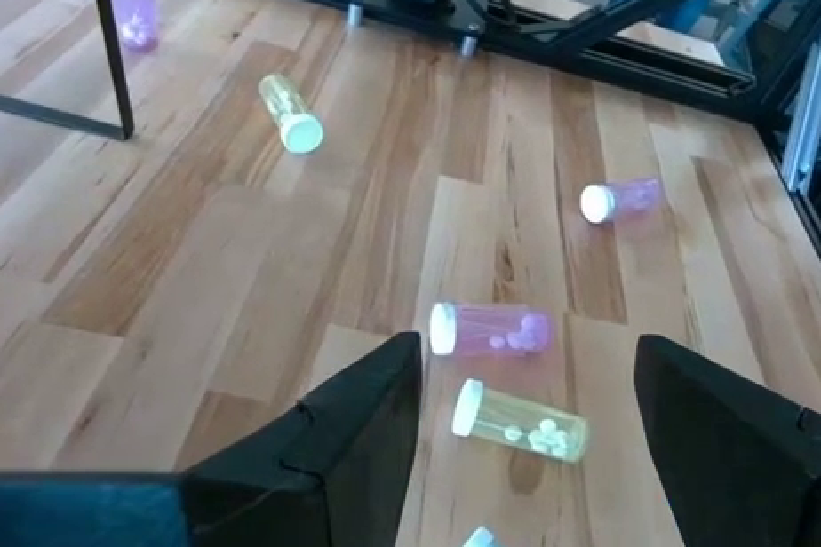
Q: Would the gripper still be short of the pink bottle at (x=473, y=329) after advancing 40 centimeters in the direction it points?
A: No.
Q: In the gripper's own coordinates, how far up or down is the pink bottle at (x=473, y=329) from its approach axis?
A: It's 7.9 centimeters down.
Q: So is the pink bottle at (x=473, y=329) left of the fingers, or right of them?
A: I'd say left.
